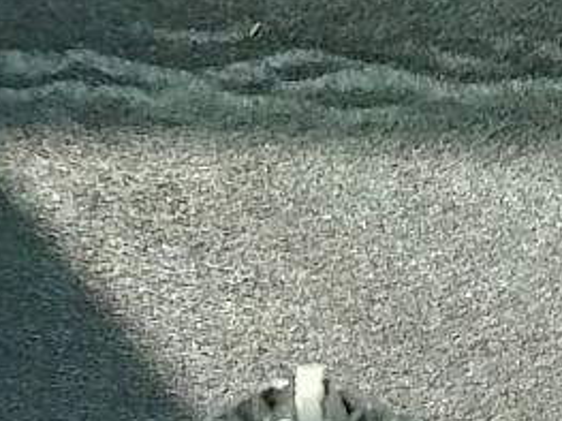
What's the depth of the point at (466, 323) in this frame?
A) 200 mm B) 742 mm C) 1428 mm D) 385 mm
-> A
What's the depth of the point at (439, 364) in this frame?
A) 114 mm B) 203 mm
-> B
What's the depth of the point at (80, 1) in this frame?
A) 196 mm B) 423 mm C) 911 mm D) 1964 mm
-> A
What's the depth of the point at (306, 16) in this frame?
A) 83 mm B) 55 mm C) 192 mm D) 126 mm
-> C
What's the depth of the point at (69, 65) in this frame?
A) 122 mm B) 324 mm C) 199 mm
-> C
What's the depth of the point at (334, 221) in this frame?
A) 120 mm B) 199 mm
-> B
